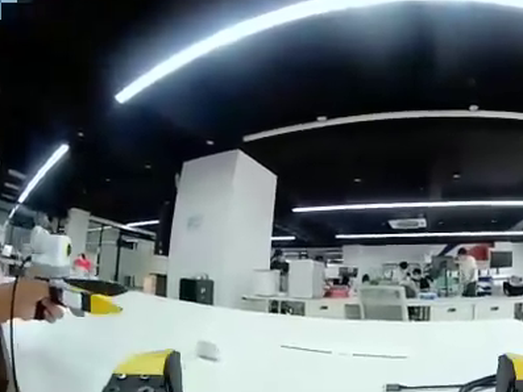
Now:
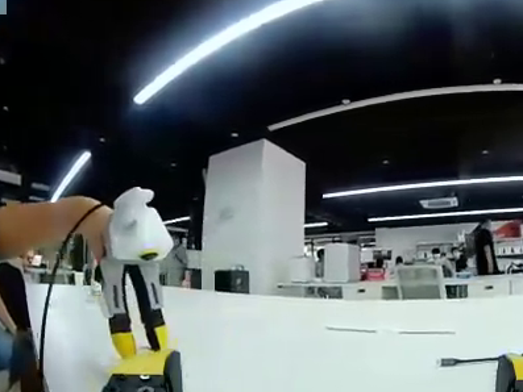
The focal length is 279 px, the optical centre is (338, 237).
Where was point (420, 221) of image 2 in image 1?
[388, 240]
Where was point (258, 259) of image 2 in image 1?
[224, 270]
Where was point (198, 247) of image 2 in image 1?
[165, 253]
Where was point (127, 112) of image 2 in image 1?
[108, 110]
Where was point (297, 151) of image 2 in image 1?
[269, 164]
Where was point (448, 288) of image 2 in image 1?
[411, 309]
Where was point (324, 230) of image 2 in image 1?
[291, 244]
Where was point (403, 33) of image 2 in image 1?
[387, 54]
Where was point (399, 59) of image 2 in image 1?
[380, 80]
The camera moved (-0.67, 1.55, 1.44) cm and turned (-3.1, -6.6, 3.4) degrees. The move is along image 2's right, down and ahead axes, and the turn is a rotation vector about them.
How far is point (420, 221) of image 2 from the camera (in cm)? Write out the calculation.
Same point in image 1: (388, 240)
Lens distortion: small
Without the rotation = (388, 240) rotated by (3.1, 6.6, -3.4) degrees = (422, 221)
Disparity in x = 422 - 420 = 2 px, too small to triangulate
Depth ~ 554.2 cm
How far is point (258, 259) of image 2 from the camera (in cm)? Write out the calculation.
Same point in image 1: (224, 270)
Lens distortion: too large to triangulate
Depth ~ 322.2 cm
